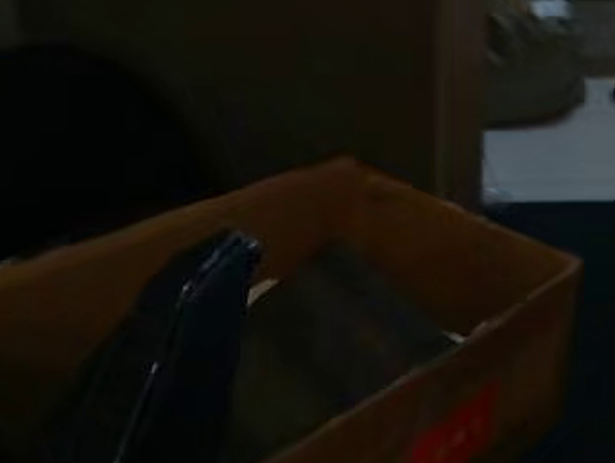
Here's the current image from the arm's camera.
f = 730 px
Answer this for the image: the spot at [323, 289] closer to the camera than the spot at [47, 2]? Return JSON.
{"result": true}
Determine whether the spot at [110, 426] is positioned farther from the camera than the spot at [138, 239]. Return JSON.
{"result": false}
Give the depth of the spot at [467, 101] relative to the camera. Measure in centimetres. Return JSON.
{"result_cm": 81.3}
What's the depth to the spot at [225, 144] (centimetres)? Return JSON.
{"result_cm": 87.0}
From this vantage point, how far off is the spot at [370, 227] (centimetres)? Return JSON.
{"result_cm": 79.8}
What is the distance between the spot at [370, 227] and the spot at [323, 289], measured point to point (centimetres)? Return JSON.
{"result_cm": 24.5}
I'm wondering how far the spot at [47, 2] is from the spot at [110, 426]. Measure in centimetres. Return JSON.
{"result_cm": 86.7}
